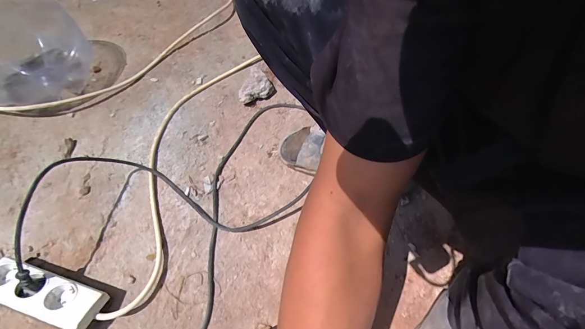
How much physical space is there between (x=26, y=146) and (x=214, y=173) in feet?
1.41

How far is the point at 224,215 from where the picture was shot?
22.77 inches

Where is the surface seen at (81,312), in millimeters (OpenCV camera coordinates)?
(-304, 214, 459)

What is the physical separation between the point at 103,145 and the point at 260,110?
0.34 m

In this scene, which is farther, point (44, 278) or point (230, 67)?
point (230, 67)

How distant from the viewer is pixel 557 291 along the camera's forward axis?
132mm

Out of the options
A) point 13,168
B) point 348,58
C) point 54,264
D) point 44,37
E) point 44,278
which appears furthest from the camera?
point 44,37

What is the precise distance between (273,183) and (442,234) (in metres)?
0.32

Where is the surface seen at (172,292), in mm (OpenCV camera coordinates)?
(-192, 205, 508)

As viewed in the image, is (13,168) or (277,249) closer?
(277,249)

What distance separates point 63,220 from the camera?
58.2 cm

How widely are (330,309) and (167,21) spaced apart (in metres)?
0.94

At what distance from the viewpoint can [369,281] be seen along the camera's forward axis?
24.5cm

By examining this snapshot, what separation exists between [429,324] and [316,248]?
0.30 meters

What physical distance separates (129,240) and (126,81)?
1.315ft

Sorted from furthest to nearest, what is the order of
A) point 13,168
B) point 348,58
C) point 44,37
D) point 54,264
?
point 44,37, point 13,168, point 54,264, point 348,58

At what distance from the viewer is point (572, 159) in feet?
0.61

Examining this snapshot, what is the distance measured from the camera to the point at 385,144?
7.89 inches

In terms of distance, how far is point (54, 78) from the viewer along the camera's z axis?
0.76 m

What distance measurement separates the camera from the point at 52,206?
1.965 feet

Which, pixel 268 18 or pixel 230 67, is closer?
pixel 268 18

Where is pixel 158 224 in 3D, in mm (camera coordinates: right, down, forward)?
(-241, 108, 569)

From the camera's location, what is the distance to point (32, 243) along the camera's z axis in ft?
1.85
